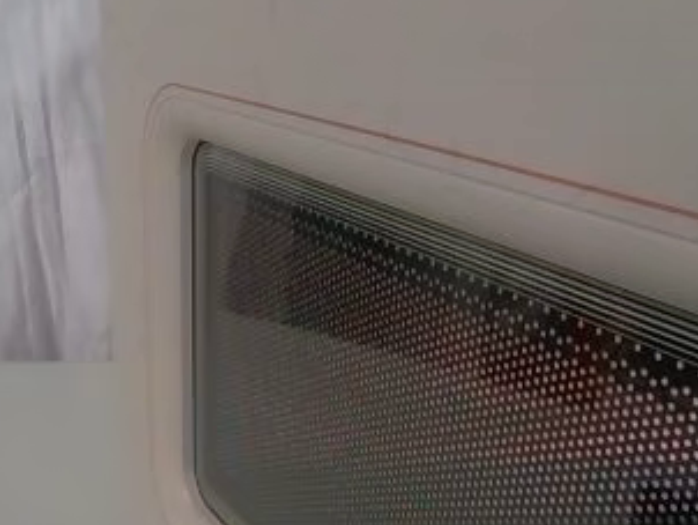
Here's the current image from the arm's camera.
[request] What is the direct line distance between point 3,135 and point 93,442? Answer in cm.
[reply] 25.6 cm
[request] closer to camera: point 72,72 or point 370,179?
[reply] point 370,179
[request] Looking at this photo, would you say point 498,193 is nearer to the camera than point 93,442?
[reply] yes
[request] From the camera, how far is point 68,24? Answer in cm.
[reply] 63.2 cm
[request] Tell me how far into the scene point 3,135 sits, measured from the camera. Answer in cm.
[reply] 64.5 cm
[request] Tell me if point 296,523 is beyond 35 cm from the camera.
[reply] no
